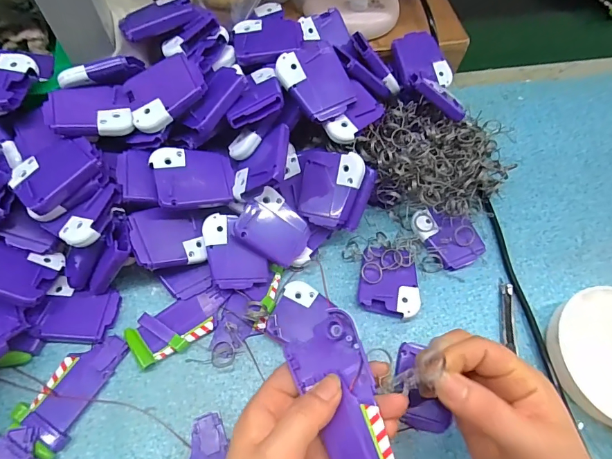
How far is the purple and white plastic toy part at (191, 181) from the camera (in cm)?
31.9
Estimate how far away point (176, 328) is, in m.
0.32
